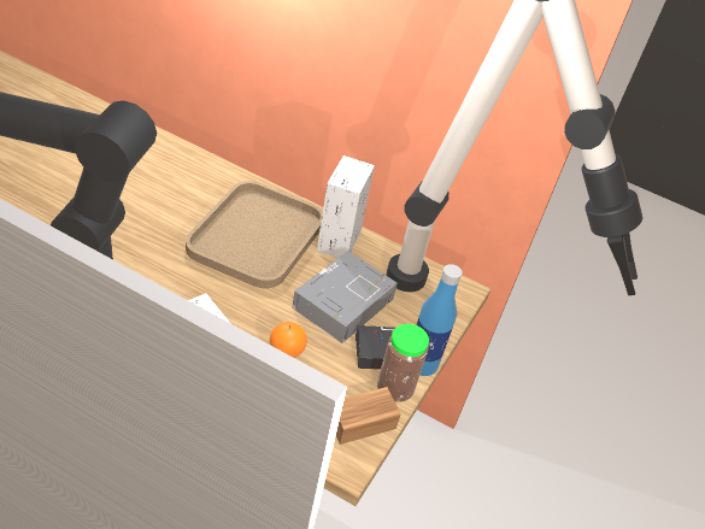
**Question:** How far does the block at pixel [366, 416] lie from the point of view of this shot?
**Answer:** 1.24 m

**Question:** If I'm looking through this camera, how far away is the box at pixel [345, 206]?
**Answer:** 1.47 m

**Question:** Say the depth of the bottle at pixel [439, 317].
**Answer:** 1.27 m

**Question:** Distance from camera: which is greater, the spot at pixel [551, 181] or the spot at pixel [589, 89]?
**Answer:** the spot at pixel [551, 181]

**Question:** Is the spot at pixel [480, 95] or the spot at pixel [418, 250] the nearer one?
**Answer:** the spot at pixel [480, 95]

